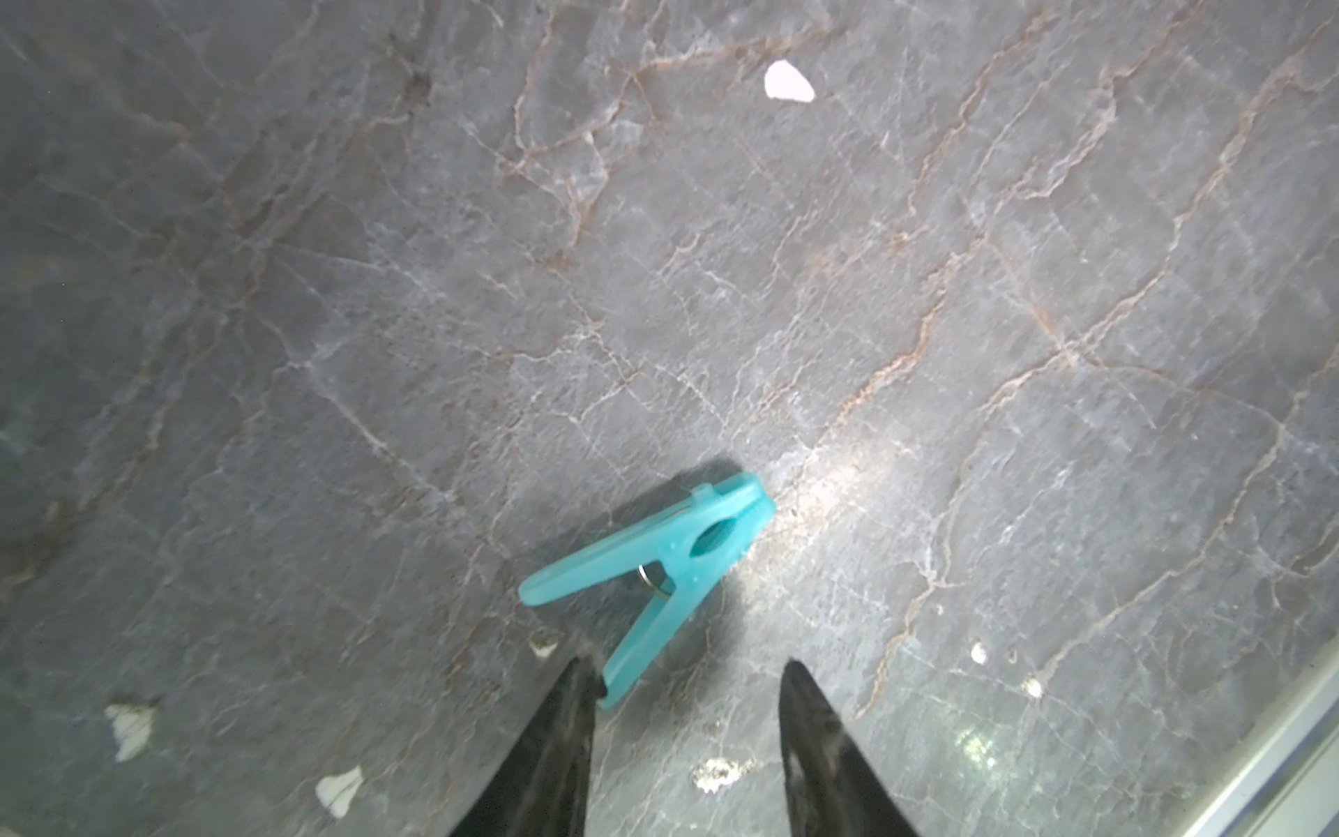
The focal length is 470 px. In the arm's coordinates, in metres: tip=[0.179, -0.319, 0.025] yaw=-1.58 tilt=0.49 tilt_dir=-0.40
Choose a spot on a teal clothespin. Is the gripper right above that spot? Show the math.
Teal clothespin: at (680, 542)
Spot straight below the gripper: (668, 642)
Error right in the picture ≈ 0.001 m
Error up in the picture ≈ 0.025 m
Picture right, in the arm's axes = (cos(yaw), sin(yaw)) = (cos(-1.58), sin(-1.58)) = (-0.009, -1.000)
Picture up, in the arm's axes = (-sin(yaw), cos(yaw)) = (1.000, -0.009)
Move = error right × picture right + error up × picture up = 0.001 × (-0.009, -1.000) + 0.025 × (1.000, -0.009) = (0.025, -0.001) m
New position = tip + move = (0.179, -0.319) + (0.025, -0.001) = (0.204, -0.320) m
Length of the move = √(0.025² + (-0.001)²) = 0.025 m
Lined up (within 0.02 m)? 0.025 ≥ 0.02, so no
